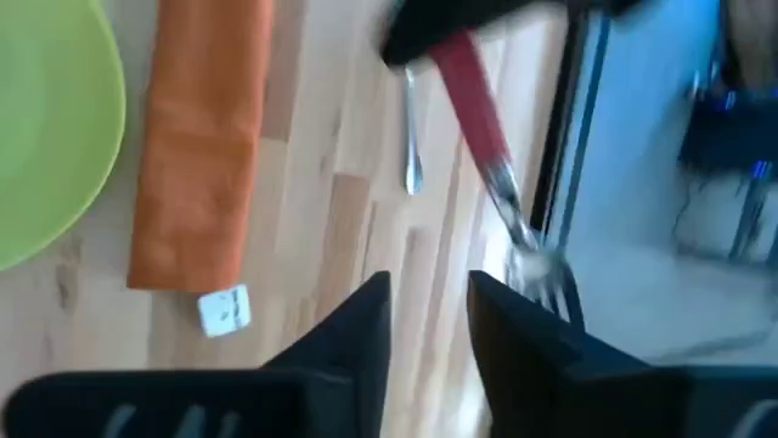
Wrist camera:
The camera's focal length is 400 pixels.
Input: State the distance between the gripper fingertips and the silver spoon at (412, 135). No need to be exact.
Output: 303 mm
